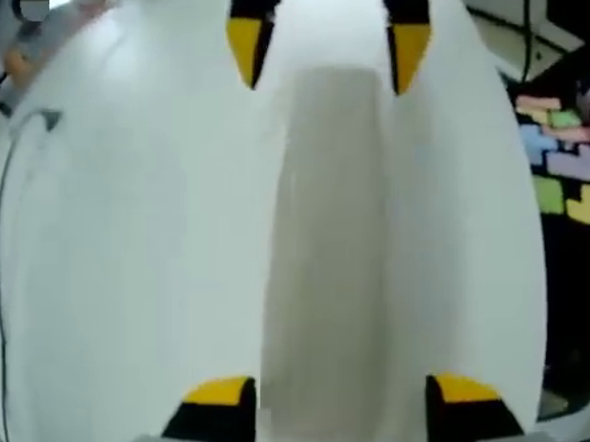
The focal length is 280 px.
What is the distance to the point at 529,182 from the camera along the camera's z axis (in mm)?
154

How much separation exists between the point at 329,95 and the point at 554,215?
8.34 inches

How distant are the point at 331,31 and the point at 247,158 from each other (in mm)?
178

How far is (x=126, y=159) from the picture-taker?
217mm

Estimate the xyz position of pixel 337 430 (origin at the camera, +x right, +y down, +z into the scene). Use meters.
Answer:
(0.018, 0.112, 0.119)

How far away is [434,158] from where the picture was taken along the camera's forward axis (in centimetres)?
17.1

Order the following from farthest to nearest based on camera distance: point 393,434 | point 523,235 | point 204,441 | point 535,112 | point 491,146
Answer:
point 535,112, point 491,146, point 523,235, point 393,434, point 204,441

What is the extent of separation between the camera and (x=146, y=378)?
0.475ft

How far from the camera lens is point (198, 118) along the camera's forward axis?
218 millimetres

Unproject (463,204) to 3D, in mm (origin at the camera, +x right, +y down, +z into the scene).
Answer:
(107, -13, 156)

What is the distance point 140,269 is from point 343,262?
13.9cm

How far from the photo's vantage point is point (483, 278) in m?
0.14

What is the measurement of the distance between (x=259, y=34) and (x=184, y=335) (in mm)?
178

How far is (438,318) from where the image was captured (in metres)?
0.13

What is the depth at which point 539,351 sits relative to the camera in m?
0.11

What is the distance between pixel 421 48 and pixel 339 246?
0.12 m

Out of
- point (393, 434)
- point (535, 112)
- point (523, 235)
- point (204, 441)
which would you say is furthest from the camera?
point (535, 112)

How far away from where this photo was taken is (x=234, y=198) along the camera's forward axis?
0.594 ft

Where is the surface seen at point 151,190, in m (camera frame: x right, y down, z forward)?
(-0.112, -0.026, 0.197)

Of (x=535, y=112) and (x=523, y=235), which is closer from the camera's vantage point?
(x=523, y=235)

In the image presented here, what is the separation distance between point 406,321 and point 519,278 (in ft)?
0.28

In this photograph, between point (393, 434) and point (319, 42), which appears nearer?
point (393, 434)

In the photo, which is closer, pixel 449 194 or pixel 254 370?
pixel 254 370
